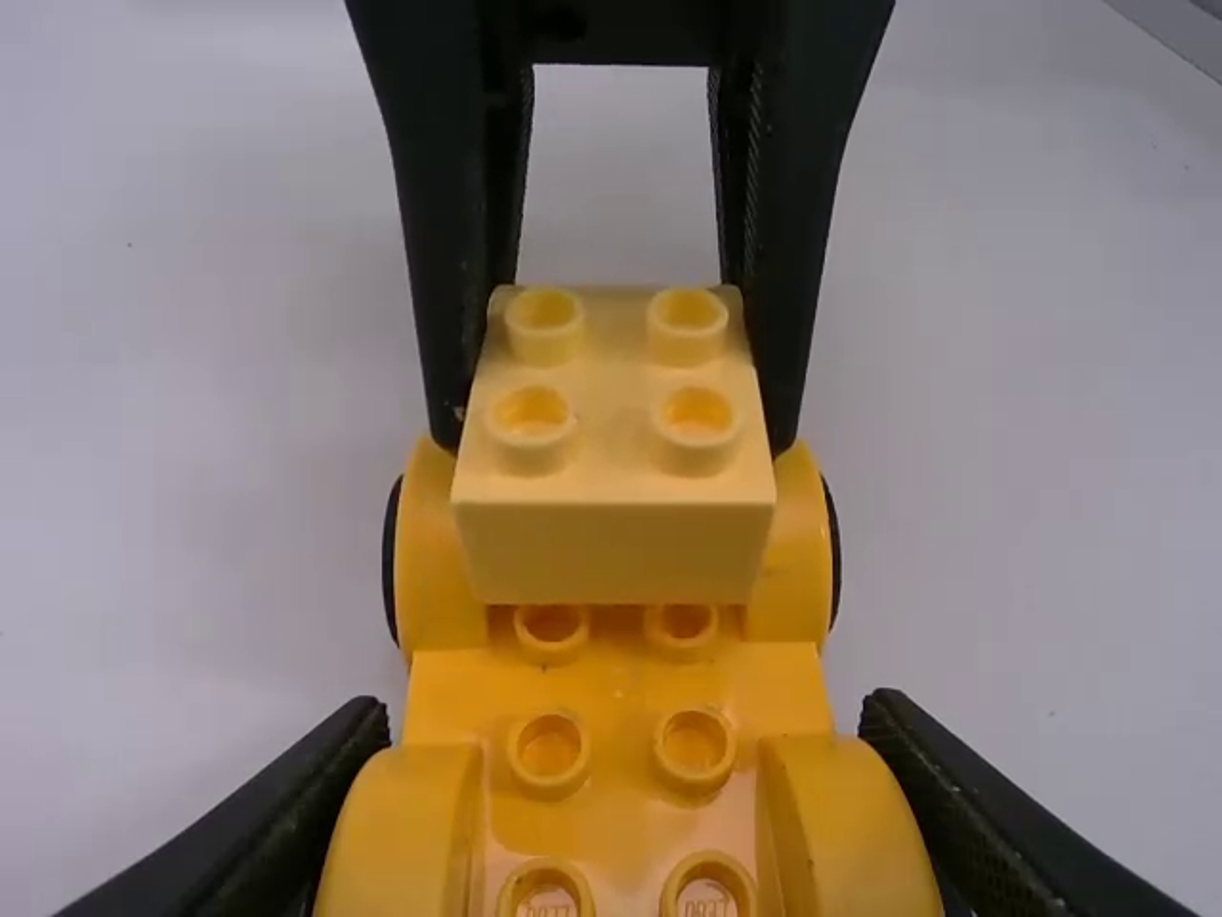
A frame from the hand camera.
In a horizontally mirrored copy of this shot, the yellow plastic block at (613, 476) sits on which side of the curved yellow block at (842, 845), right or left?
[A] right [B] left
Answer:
[A] right
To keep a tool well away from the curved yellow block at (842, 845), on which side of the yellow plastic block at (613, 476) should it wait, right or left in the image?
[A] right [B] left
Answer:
[B] left
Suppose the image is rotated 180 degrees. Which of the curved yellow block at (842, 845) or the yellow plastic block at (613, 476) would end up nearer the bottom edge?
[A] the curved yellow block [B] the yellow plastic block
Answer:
[B] the yellow plastic block
